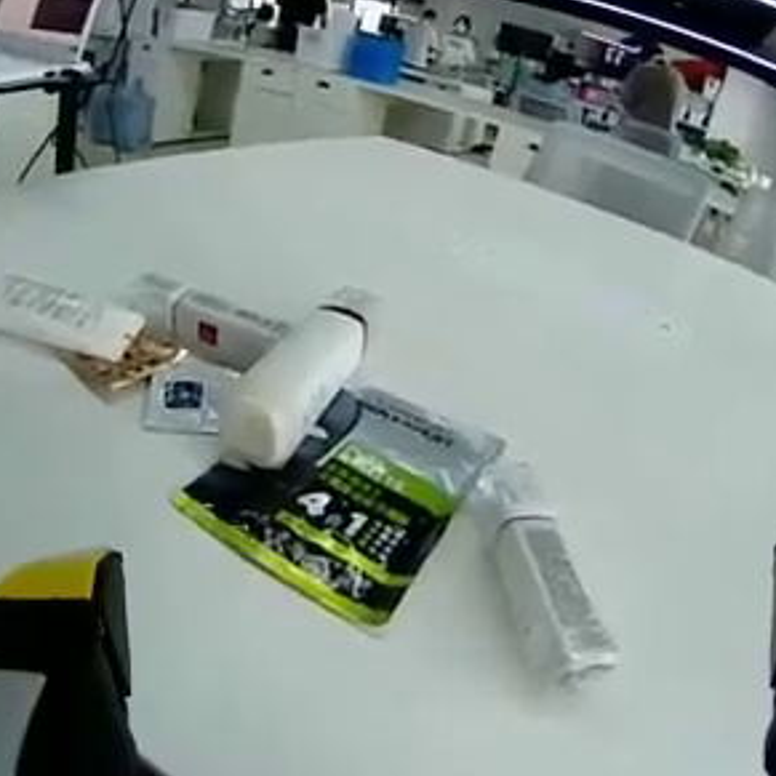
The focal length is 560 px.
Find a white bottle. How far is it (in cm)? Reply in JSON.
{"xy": [284, 393], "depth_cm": 26.9}
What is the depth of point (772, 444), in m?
0.415
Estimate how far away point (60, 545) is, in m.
0.182
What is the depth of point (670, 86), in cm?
370.1
